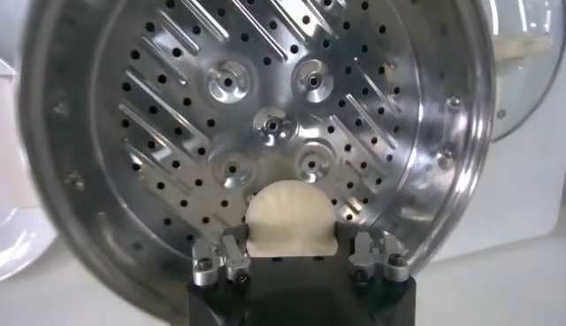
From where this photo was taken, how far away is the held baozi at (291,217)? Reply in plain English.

Somewhere near 23.4 cm.

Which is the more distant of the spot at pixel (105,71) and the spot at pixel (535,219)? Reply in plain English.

It would be the spot at pixel (535,219).

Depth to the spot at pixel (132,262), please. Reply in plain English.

Approximately 20.9 cm.

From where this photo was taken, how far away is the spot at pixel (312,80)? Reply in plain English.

It's roughly 24.8 cm from the lens.

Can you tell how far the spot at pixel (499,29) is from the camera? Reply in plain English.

The depth is 42.1 cm.

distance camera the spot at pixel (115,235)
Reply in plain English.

Looks like 21.1 cm.

